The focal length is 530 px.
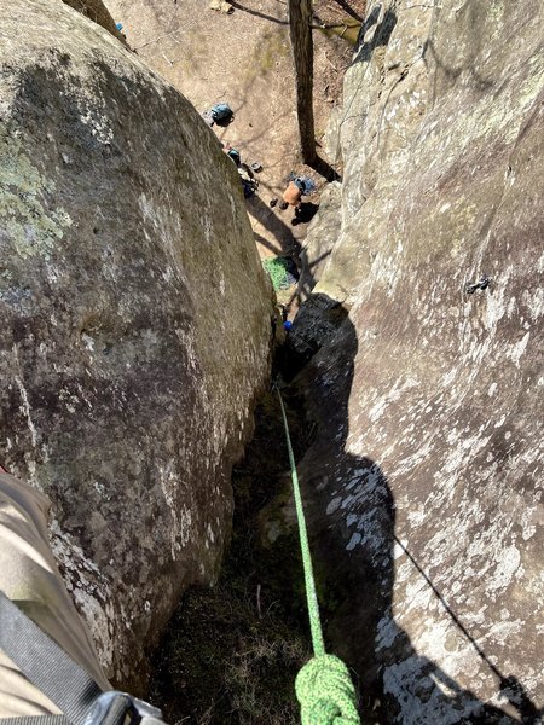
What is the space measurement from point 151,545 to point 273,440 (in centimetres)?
209

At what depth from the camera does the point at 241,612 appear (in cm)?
347

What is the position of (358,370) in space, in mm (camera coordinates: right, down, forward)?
(814, 74, 4984)

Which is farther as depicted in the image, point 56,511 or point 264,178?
point 264,178

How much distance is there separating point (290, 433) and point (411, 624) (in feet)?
7.77

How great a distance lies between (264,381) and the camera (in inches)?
217

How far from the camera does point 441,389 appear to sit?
3814 millimetres

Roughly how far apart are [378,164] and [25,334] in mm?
5892

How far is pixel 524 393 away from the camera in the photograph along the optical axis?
117 inches

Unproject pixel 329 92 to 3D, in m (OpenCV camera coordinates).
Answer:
(1.35, -6.34, 12.41)

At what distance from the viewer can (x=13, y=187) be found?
291 centimetres

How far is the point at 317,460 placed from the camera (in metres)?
4.61

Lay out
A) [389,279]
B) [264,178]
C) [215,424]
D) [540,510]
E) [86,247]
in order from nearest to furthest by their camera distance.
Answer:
[540,510], [86,247], [215,424], [389,279], [264,178]

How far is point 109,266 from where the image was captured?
3.30 meters

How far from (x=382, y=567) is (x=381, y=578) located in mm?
66

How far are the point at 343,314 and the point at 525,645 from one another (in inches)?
182

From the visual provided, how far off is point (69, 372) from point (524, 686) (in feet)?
8.91

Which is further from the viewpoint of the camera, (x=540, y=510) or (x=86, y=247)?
(x=86, y=247)

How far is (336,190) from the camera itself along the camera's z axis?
10531 mm

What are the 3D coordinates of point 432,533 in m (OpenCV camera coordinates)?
(0.97, 1.03, 3.19)

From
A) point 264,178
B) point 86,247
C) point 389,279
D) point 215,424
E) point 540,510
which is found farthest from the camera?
point 264,178

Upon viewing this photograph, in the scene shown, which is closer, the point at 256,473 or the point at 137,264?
the point at 137,264

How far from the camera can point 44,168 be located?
3.08 m
